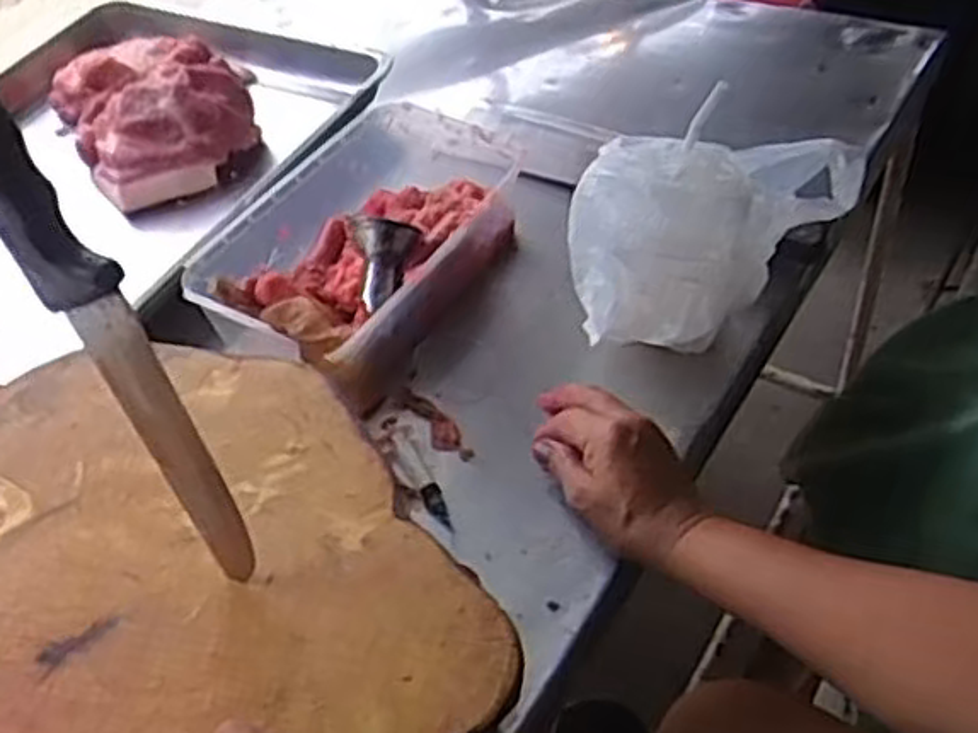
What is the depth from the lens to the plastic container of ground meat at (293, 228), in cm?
82.1
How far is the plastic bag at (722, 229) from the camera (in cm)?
73.1
